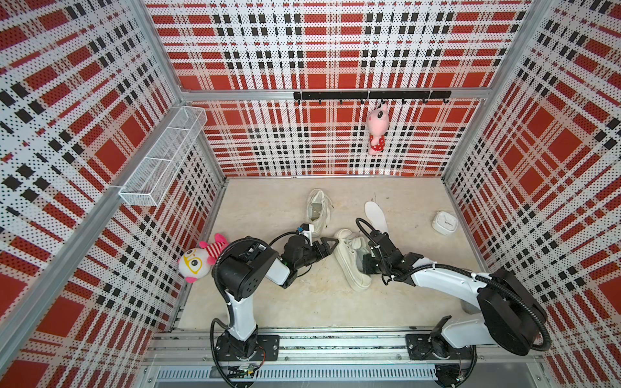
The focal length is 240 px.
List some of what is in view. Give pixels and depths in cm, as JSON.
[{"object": "pink hanging plush toy", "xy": [378, 119], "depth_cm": 92.1}, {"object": "black hook rail", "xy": [341, 95], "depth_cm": 89.4}, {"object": "white wire mesh basket", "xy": [159, 164], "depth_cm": 75.3}, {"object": "aluminium base rail", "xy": [301, 359], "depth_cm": 74.0}]
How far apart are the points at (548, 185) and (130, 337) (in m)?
1.305
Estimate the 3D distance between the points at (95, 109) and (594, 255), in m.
1.293
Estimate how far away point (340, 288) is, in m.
0.871
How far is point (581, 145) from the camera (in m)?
0.615
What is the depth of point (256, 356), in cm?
73.1
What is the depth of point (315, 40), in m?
0.787
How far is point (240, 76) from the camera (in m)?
0.876
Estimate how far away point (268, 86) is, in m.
0.906
